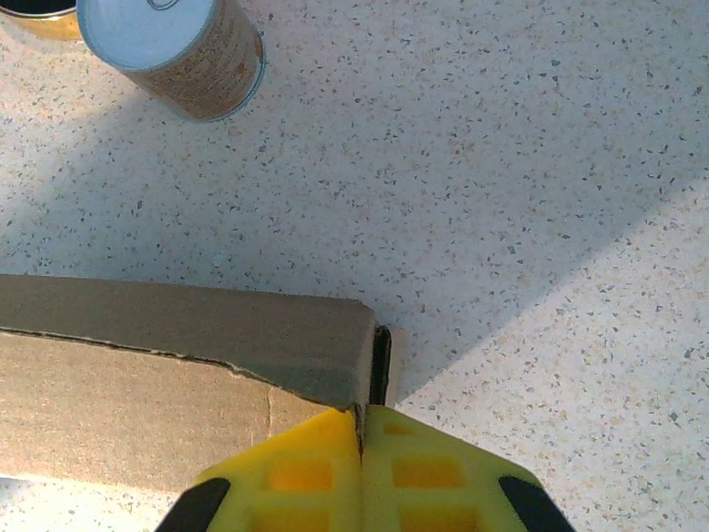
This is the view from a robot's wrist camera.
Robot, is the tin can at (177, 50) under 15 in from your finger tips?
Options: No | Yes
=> Yes
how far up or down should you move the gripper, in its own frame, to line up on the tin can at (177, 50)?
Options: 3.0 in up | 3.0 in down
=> 3.0 in up
